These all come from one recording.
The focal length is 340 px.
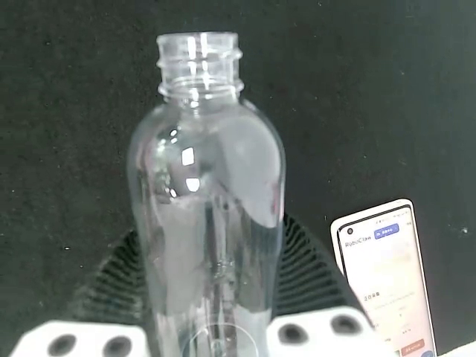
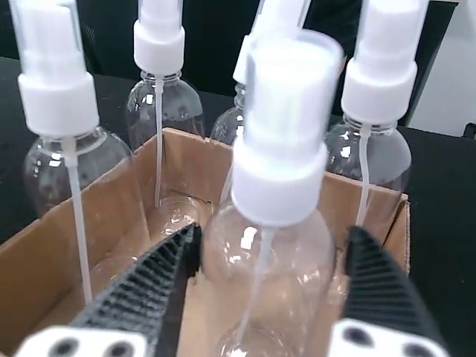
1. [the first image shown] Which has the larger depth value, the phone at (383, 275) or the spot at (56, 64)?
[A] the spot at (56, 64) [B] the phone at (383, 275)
[B]
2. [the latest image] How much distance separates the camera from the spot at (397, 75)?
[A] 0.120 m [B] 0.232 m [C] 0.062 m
[A]
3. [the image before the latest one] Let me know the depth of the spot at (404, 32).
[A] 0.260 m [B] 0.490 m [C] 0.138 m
[A]
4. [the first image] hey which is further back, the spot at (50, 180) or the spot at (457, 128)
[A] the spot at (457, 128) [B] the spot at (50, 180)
[A]
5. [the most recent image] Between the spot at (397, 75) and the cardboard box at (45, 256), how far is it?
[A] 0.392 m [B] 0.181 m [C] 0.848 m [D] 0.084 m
[B]
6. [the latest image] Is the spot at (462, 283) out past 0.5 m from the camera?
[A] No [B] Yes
[A]
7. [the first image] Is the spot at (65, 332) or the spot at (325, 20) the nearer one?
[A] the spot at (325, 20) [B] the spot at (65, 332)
[B]
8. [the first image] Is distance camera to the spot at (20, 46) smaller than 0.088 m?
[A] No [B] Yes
[A]
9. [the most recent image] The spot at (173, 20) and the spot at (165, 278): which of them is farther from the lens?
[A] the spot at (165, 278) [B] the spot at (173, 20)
[B]
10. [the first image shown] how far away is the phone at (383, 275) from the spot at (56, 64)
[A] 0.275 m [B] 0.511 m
[A]
